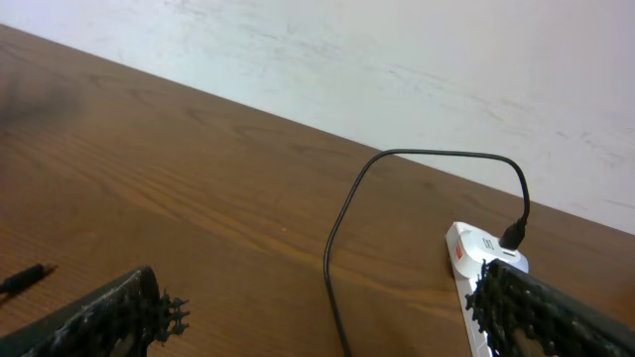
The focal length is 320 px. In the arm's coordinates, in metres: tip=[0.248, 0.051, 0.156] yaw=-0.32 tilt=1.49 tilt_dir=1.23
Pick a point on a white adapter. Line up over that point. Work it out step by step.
White adapter: at (472, 244)
Where the gripper would land: below the image
Error right in the image ≈ 0.192 m
Error up in the image ≈ 0.191 m
Image right, in the arm's axes = (cos(yaw), sin(yaw)) = (cos(-0.32), sin(-0.32)) = (0.949, -0.315)
Image up, in the arm's axes = (-sin(yaw), cos(yaw)) = (0.315, 0.949)
Move = error right × image right + error up × image up = 0.192 × (0.949, -0.315) + 0.191 × (0.315, 0.949) = (0.242, 0.121) m
Target = tip + move = (0.248, 0.051) + (0.242, 0.121) = (0.490, 0.172) m
Length of the move = √(0.242² + 0.121²) = 0.271 m
Lined up already (within 0.02 m)? 0.271 ≥ 0.02, so no
